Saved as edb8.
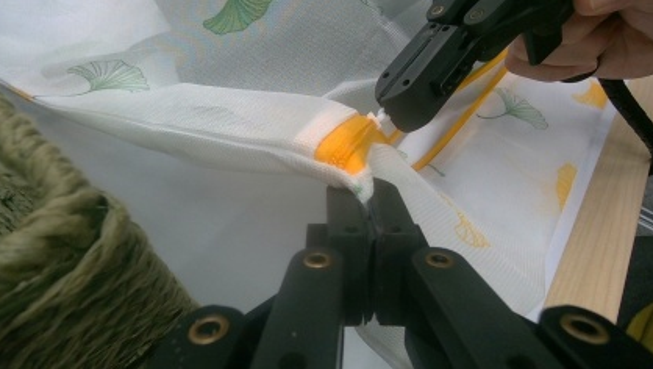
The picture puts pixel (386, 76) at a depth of 5.7 inches.
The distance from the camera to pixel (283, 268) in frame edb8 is 6.9 inches.
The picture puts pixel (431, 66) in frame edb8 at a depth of 5.1 inches.
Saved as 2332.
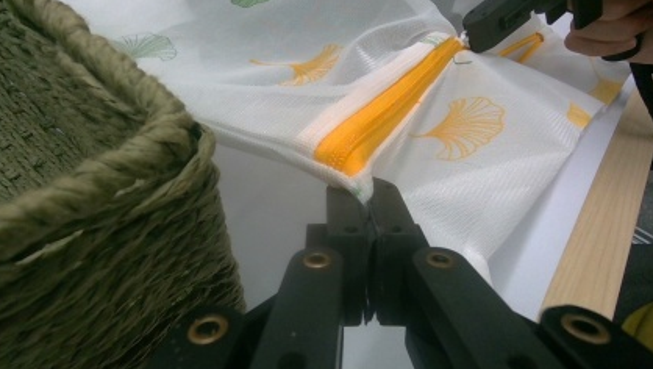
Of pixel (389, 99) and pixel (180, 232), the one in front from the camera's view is pixel (180, 232).
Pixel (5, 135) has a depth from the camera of 7.5 inches.
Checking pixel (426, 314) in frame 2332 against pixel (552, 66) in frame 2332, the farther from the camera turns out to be pixel (552, 66) in frame 2332.
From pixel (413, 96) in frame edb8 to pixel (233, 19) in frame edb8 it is 6.3 inches.
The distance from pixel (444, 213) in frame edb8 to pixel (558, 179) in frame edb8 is 6.3 inches.
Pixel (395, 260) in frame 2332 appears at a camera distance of 3.1 inches.
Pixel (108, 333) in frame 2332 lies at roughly 2.9 inches from the camera.
